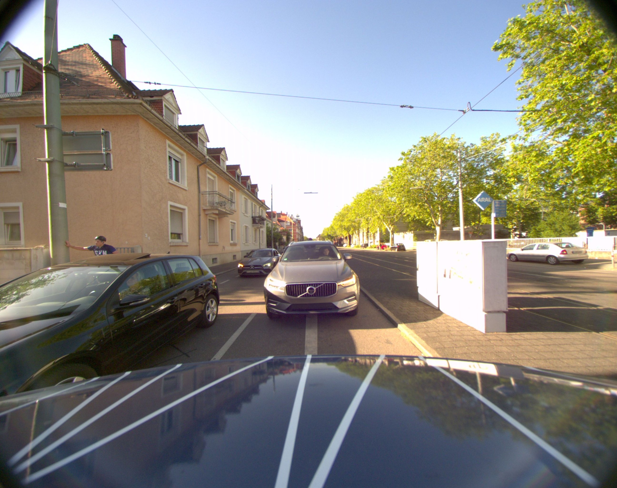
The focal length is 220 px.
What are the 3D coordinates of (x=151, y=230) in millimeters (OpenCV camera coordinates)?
(-7211, -739, 9879)

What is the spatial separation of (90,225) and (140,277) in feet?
31.4

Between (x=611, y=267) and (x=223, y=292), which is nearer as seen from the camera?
(x=223, y=292)

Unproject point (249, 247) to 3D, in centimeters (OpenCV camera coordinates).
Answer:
(-701, 17, 2524)

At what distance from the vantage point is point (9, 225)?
9447 millimetres

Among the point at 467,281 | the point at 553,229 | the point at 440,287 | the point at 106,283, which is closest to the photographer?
the point at 106,283

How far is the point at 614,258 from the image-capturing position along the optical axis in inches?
548

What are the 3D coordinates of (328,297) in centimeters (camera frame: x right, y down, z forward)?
(32, 89, 380)

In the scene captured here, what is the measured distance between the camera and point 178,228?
12.2m

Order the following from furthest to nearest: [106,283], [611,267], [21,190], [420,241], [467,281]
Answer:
[420,241] → [611,267] → [21,190] → [467,281] → [106,283]

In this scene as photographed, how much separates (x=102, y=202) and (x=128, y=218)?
4.19 feet

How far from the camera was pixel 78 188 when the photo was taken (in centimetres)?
918

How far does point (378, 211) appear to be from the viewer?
48324 mm

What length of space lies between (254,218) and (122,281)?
2514 cm

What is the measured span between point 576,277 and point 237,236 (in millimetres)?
21901

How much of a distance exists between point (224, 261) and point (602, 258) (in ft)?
88.1

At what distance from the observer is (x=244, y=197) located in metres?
23.3

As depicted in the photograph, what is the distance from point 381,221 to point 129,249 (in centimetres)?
4744

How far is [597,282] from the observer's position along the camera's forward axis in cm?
752

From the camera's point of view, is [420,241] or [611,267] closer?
[611,267]

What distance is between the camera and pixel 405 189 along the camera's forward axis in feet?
96.3

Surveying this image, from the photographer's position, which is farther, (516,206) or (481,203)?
(516,206)

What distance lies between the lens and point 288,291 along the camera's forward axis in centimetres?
378
